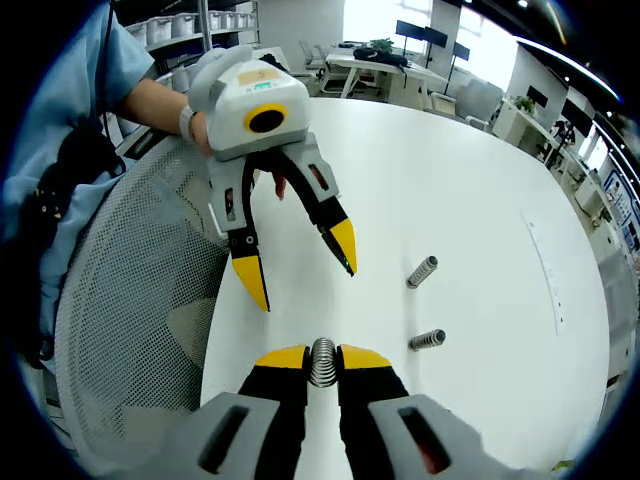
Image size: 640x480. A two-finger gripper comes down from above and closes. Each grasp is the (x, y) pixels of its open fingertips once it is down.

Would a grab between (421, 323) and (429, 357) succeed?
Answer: Yes

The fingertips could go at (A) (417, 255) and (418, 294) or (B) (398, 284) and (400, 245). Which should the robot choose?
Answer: A

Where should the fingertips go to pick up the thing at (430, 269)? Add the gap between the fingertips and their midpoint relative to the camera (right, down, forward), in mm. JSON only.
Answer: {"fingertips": [[409, 263], [432, 286]], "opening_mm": 38, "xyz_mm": [110, 32, 222]}

